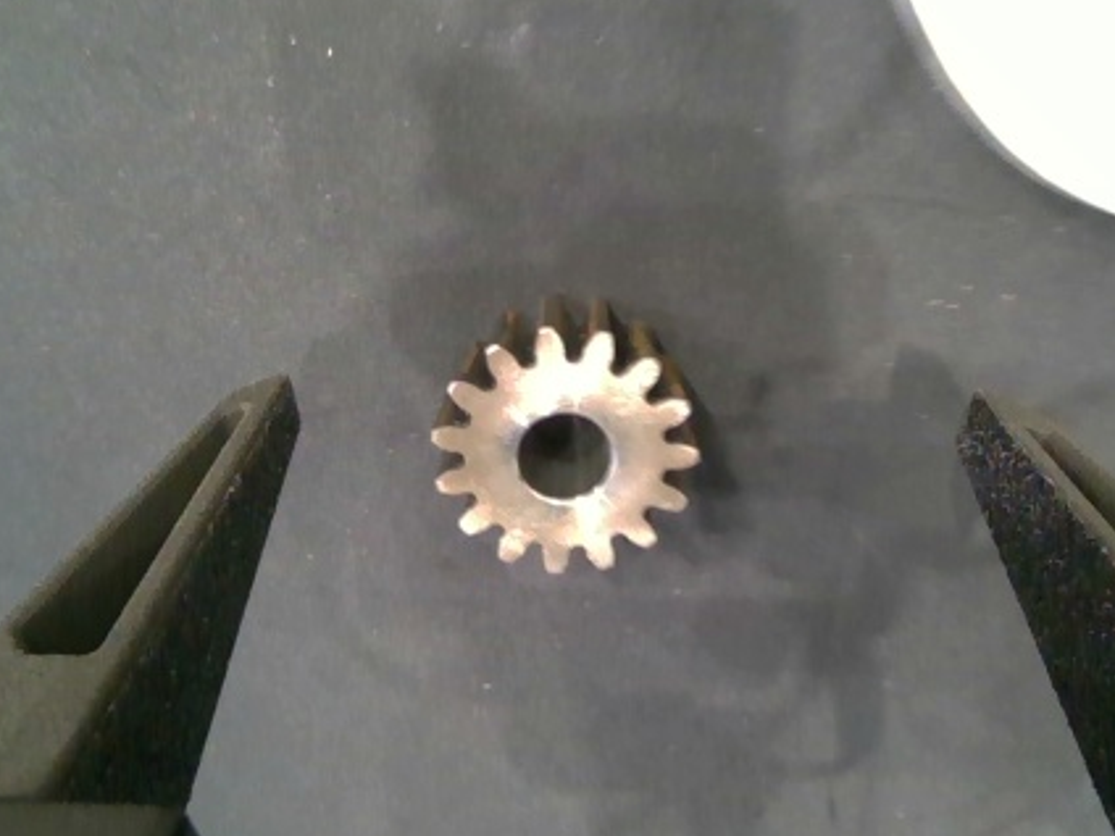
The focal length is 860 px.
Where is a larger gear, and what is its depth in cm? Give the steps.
Position in the image: (566, 408)
Opposite edges: (503, 527), (651, 335)
Span in the image = sqrt((651 - 503)^2 + (527 - 335)^2) = 242 px
True span ≈ 4.0 cm
Depth = focal length * true span / span in the image = 860 * 4.0 / 242 = 14.2 cm
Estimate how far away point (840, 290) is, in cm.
15.3
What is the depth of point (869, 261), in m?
0.151
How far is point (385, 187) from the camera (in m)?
0.146
